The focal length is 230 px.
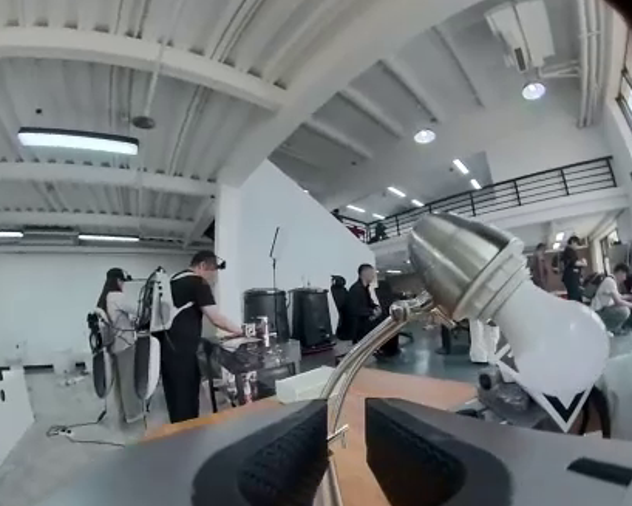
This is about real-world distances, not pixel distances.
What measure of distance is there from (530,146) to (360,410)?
26.736 feet

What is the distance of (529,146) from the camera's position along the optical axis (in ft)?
16.021

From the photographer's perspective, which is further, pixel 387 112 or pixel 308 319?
pixel 387 112

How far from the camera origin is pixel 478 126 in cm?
593.5

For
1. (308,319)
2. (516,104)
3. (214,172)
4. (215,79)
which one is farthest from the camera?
(516,104)

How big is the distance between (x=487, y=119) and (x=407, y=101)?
2.596 m

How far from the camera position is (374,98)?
617.3cm

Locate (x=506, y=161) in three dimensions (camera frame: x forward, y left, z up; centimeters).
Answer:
(544.5, -549.5, 290.2)

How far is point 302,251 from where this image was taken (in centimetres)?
463.3

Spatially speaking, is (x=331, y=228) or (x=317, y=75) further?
(x=331, y=228)

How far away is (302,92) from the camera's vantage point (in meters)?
1.748

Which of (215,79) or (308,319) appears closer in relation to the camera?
(215,79)

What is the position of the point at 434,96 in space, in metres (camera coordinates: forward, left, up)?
(5.747, -3.314, 4.712)

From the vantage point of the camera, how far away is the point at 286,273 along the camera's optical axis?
4222 millimetres

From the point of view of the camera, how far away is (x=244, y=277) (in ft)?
11.707

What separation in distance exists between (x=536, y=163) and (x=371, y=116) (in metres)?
5.185

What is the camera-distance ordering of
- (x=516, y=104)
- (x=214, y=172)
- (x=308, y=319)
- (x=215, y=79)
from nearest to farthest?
1. (x=215, y=79)
2. (x=214, y=172)
3. (x=308, y=319)
4. (x=516, y=104)

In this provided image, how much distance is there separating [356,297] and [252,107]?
96.97 inches

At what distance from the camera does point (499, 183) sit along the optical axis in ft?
18.000

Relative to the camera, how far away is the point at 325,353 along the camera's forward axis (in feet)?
12.565

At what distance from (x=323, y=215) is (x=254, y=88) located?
12.262 ft

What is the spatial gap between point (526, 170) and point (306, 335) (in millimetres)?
7333

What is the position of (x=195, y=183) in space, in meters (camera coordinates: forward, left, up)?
(3.368, 1.818, 1.065)
